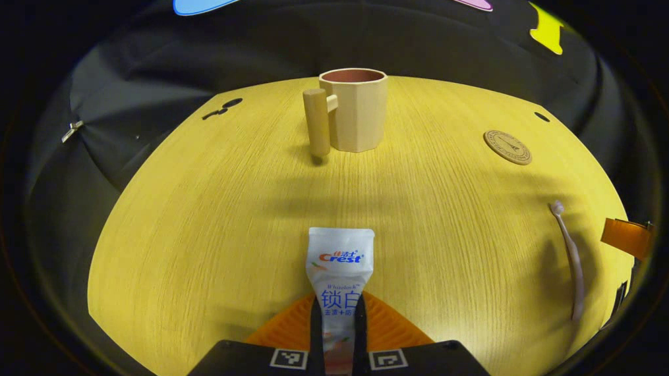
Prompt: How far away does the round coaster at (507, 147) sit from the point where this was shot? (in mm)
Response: 246

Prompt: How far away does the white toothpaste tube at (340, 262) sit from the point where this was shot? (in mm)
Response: 128

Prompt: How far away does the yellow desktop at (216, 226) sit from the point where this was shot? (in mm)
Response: 193

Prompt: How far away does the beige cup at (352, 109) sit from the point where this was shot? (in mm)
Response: 208

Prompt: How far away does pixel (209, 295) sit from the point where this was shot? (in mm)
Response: 140

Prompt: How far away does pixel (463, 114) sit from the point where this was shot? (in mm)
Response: 317

